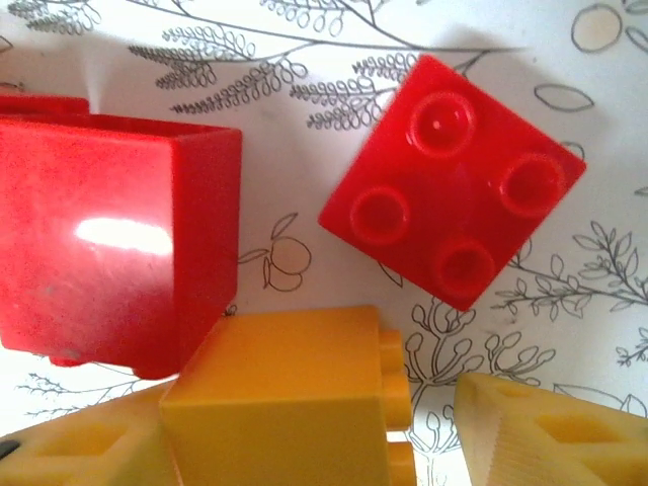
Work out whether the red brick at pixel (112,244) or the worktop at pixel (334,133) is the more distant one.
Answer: The worktop, it's more distant.
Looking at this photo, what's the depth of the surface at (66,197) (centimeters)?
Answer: It's about 5.6 cm away.
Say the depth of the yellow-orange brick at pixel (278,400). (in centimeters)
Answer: 6.6 cm, roughly.
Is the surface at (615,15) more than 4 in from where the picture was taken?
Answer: no
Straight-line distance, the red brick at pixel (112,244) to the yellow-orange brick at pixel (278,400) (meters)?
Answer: About 0.036 m, straight-line.
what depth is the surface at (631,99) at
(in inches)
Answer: 2.9 in from the camera.
